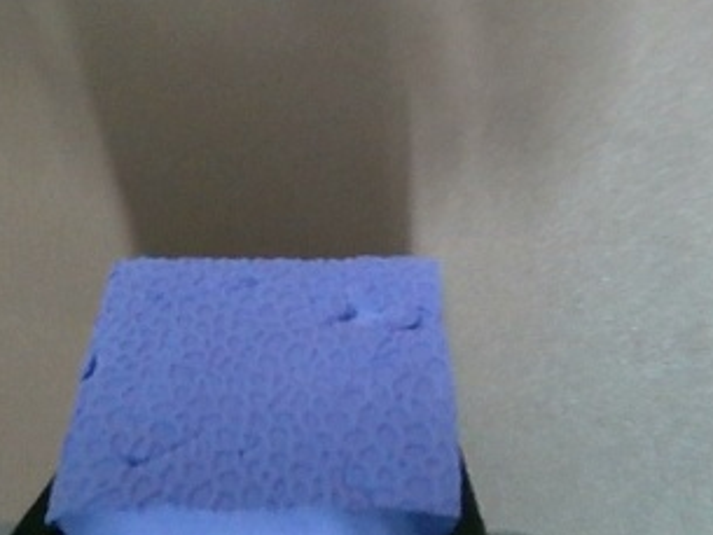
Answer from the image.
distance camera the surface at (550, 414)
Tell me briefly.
Maybe 21.7 cm.
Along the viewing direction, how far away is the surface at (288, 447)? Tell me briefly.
That's 13.1 cm.
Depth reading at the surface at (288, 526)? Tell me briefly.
About 12.5 cm.
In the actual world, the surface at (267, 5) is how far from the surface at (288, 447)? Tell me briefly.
The distance is about 9.5 cm.
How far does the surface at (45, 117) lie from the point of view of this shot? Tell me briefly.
The depth is 20.3 cm.
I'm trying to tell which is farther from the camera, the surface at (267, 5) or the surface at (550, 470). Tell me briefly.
The surface at (550, 470), by depth.
